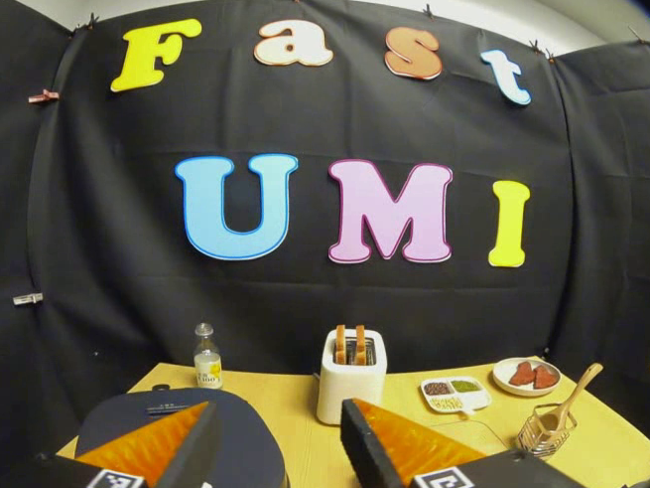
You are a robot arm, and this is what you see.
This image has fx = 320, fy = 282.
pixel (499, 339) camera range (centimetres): 83
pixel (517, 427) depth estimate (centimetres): 44
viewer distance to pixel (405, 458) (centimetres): 8
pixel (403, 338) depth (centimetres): 83
